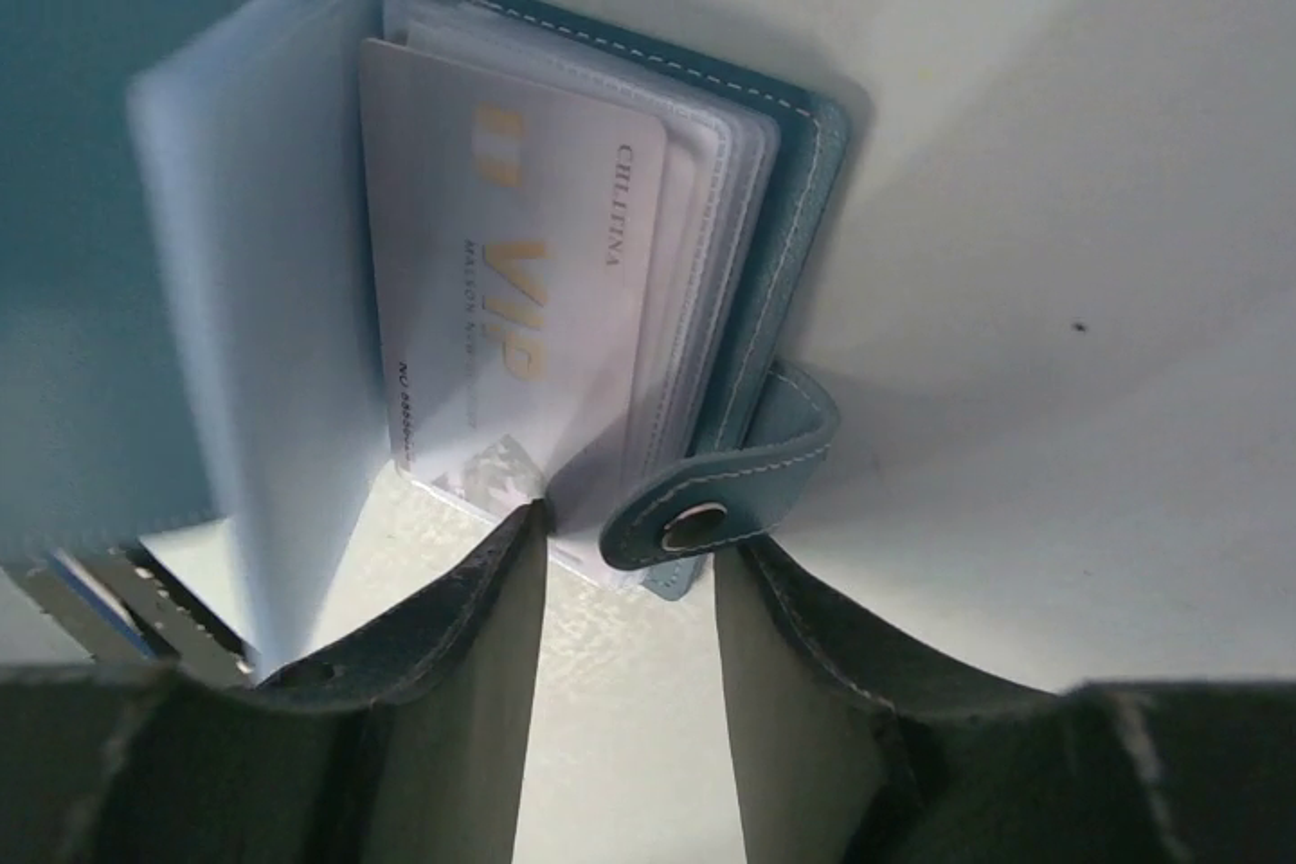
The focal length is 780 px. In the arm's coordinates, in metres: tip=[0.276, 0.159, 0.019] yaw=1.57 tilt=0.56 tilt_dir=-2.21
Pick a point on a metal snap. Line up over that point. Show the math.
Metal snap: pixel (695, 522)
Going straight down, the gripper lands at: (628, 520)
Gap right in the picture ≈ 0.021 m
Gap up in the picture ≈ 0.019 m
Picture right, in the arm's axes = (cos(yaw), sin(yaw)) = (cos(1.57), sin(1.57)) = (0.001, 1.000)
Picture up, in the arm's axes = (-sin(yaw), cos(yaw)) = (-1.000, 0.001)
Move = gap right × picture right + gap up × picture up = 0.021 × (0.001, 1.000) + 0.019 × (-1.000, 0.001) = (-0.019, 0.021) m
Goal = tip + move = (0.276, 0.159) + (-0.019, 0.021) = (0.257, 0.180) m
Length of the move = √((-0.019)² + 0.021²) = 0.028 m
Lined up already (within 0.02 m)? 0.028 ≥ 0.02, so no
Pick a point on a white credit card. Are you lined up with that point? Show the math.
White credit card: pixel (510, 162)
Going straight down, the gripper lands at: (628, 520)
Gap right in the picture ≈ -0.014 m
Gap up in the picture ≈ 0.067 m
Picture right, in the arm's axes = (cos(yaw), sin(yaw)) = (cos(1.57), sin(1.57)) = (0.001, 1.000)
Picture up, in the arm's axes = (-sin(yaw), cos(yaw)) = (-1.000, 0.001)
Move = gap right × picture right + gap up × picture up = -0.014 × (0.001, 1.000) + 0.067 × (-1.000, 0.001) = (-0.067, -0.014) m
Goal = tip + move = (0.276, 0.159) + (-0.067, -0.014) = (0.209, 0.145) m
Length of the move = √((-0.067)² + (-0.014)²) = 0.068 m
Lined up (within 0.02 m)? 0.068 ≥ 0.02, so no
